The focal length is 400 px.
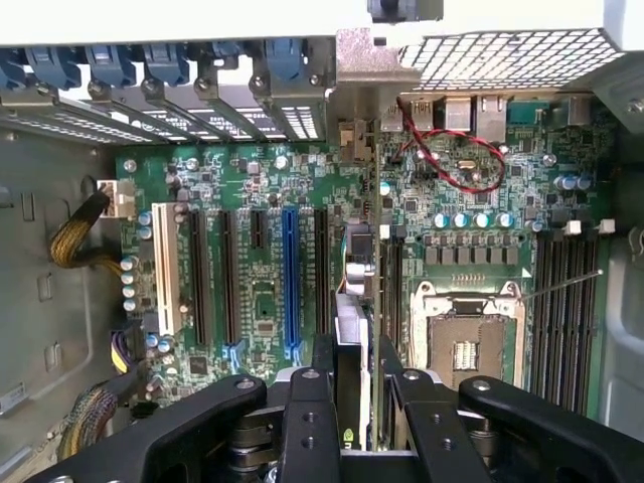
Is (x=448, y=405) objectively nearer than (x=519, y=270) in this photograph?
Yes

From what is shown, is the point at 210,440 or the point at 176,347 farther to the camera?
the point at 176,347

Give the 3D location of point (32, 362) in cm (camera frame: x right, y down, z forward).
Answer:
(-14.7, 5.9, 19.9)

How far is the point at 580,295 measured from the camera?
0.257 meters

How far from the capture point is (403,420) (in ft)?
0.300

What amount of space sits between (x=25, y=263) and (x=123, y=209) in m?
0.065

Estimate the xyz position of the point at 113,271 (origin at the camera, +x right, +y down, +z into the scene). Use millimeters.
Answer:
(-139, 17, 264)

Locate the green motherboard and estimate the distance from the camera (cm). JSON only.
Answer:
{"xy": [253, 313], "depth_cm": 26.7}

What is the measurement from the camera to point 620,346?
0.808 feet

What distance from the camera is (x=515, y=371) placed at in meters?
0.263

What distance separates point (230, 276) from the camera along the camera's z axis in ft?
0.835

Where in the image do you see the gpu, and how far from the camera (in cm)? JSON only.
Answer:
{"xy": [352, 322], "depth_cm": 14.1}

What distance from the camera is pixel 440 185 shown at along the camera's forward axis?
0.253 m

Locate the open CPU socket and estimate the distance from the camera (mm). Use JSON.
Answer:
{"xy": [465, 337], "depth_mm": 261}

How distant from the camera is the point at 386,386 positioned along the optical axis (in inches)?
4.53

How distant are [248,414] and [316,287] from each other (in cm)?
16.3

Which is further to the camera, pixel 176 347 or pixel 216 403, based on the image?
pixel 176 347

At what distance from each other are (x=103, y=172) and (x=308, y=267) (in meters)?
0.147

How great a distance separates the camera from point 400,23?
0.102 metres

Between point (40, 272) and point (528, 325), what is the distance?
0.292 meters
